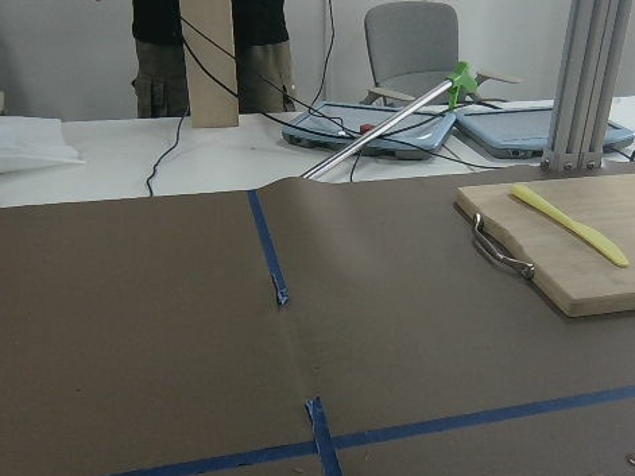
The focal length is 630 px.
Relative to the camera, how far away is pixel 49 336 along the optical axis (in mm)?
464

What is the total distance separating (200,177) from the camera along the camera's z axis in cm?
104.4

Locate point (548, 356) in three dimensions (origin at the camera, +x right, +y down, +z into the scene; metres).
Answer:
(0.163, 0.084, 0.434)

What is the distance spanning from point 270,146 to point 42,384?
820 mm

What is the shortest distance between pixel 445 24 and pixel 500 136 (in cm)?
129.3

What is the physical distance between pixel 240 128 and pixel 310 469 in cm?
100.7

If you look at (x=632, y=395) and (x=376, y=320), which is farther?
(x=376, y=320)

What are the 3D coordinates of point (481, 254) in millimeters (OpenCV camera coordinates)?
(152, 15, 571)

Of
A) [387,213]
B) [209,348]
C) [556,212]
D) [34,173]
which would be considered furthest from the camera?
[34,173]

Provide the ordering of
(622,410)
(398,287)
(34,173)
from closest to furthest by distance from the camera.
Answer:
(622,410) → (398,287) → (34,173)

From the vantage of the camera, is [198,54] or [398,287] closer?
[398,287]

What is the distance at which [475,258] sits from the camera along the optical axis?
0.563 metres

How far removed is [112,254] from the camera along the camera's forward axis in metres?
0.575

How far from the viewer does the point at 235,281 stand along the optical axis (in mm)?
532

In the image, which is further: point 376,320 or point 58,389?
point 376,320

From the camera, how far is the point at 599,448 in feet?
1.165

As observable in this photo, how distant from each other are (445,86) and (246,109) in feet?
1.635

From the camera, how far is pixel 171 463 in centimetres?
35.4

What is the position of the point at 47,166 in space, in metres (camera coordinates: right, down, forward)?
(-0.449, -0.119, 1.077)

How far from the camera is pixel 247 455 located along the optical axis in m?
0.357

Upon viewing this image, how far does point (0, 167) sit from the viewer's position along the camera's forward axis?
3.371 ft

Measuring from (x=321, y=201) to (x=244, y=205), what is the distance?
0.269ft

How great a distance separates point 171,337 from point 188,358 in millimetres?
29
